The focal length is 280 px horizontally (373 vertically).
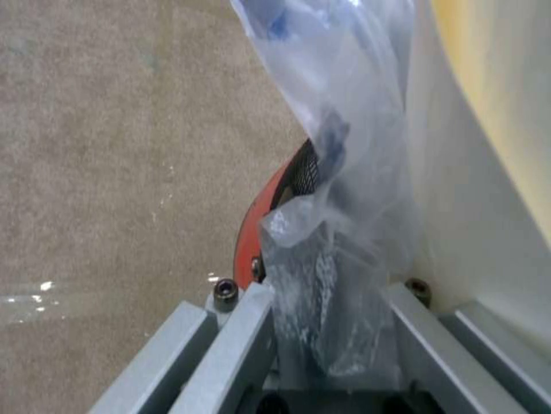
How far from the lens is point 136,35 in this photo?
0.63m

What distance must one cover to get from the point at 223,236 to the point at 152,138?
0.658ft

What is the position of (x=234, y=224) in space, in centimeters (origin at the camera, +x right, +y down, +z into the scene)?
(-7.5, 2.6, 53.1)

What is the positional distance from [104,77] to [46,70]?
9.4cm

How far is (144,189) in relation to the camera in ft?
1.62

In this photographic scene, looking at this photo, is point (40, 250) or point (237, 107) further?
point (237, 107)

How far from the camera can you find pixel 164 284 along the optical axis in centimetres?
44.4

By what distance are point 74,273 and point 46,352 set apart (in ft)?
0.27

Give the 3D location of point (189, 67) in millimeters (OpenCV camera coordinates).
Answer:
(-196, -241, 653)

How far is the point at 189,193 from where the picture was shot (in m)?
0.52

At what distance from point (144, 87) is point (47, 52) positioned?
0.17 metres

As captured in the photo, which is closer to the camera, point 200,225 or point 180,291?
point 180,291

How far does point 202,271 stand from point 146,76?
348mm

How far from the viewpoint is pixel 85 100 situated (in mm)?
525

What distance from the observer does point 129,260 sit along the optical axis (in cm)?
43.9

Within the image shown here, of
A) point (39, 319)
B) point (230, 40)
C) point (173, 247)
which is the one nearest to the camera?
point (39, 319)

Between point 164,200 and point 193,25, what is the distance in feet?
1.31

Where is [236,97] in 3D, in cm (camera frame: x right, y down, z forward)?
(-9.0, -19.3, 66.7)

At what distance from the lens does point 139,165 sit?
51.1cm

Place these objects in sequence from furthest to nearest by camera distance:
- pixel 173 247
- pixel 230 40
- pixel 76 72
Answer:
pixel 230 40 → pixel 76 72 → pixel 173 247

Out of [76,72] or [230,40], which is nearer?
[76,72]

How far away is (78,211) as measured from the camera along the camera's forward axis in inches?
17.46

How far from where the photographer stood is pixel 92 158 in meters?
0.49
